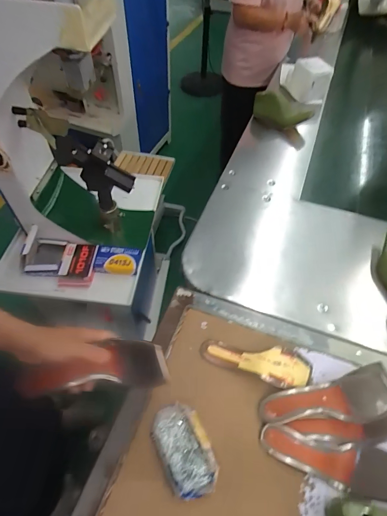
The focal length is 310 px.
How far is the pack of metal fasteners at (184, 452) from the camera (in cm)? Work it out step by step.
Opposite edges: (167, 405), (201, 497)
Real size ≈ 16.3 cm
Size in pixels = √((201 − 167)² + (497 − 405)²) = 98 px
Distance = focal length × real size / size in pixels = 310 × 16.3 / 98 = 51.6 cm
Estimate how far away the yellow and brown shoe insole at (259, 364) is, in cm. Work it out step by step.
Opposite edges: (202, 343), (309, 383)
Real size ≈ 22.0 cm
Size in pixels = √((309 − 202)² + (383 − 343)²) = 114 px
Distance = focal length × real size / size in pixels = 310 × 22.0 / 114 = 59.8 cm
